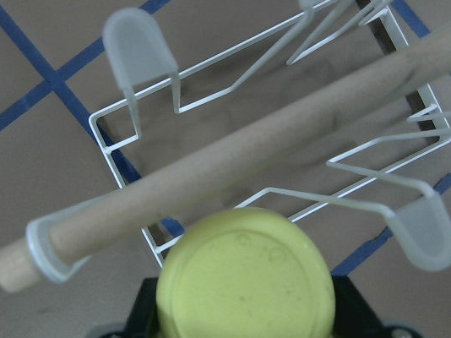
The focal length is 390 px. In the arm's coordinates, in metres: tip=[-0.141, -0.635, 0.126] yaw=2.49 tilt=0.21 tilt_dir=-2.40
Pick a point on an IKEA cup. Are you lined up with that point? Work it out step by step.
IKEA cup: pixel (245, 285)
Spot straight below the gripper: (244, 295)
Error right in the image ~ -0.003 m
Error up in the image ~ 0.012 m
Image right, in the arm's axes = (cos(yaw), sin(yaw)) = (cos(2.49), sin(2.49)) = (-0.795, 0.606)
Image up, in the arm's axes = (-sin(yaw), cos(yaw)) = (-0.606, -0.795)
Move = error right * image right + error up * image up = -0.003 * (-0.795, 0.606) + 0.012 * (-0.606, -0.795) = (-0.005, -0.011) m
Goal = tip + move = (-0.141, -0.635) + (-0.005, -0.011) = (-0.146, -0.646) m
Length of the move = sqrt((-0.005)**2 + (-0.011)**2) = 0.012 m
Lined up (within 0.02 m)? 0.012 < 0.02, so yes
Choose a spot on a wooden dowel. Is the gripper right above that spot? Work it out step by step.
Wooden dowel: pixel (281, 124)
Spot straight below the gripper: (244, 295)
Error right in the image ~ 0.006 m
Error up in the image ~ 0.061 m
Image right, in the arm's axes = (cos(yaw), sin(yaw)) = (cos(2.49), sin(2.49)) = (-0.795, 0.606)
Image up, in the arm's axes = (-sin(yaw), cos(yaw)) = (-0.606, -0.795)
Move = error right * image right + error up * image up = 0.006 * (-0.795, 0.606) + 0.061 * (-0.606, -0.795) = (-0.042, -0.045) m
Goal = tip + move = (-0.141, -0.635) + (-0.042, -0.045) = (-0.183, -0.680) m
Length of the move = sqrt((-0.042)**2 + (-0.045)**2) = 0.062 m
Lined up (within 0.02 m)? 0.062 >= 0.02, so no
